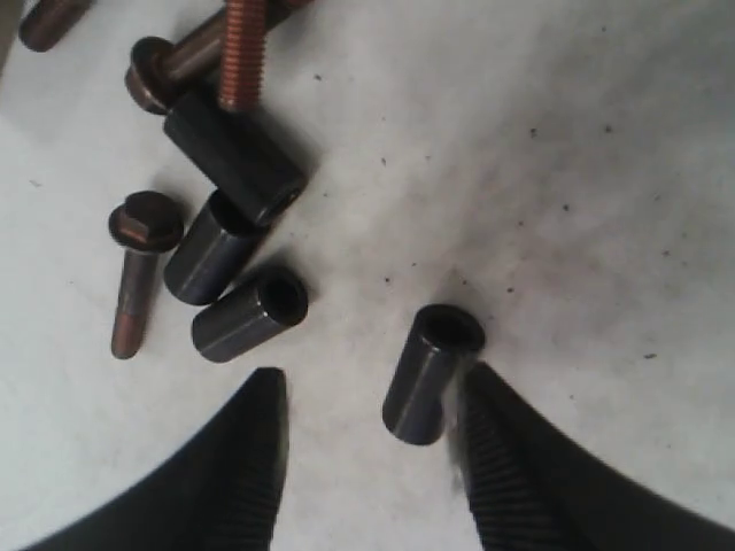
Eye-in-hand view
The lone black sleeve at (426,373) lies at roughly 5.3 inches from the camera.
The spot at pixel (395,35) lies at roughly 4.8 inches from the camera.
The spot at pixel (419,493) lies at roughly 6.9 inches from the camera.
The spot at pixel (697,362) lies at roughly 4.8 inches from the camera.
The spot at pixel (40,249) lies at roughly 8.4 inches from the camera.
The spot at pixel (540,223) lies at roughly 4.9 inches from the camera.
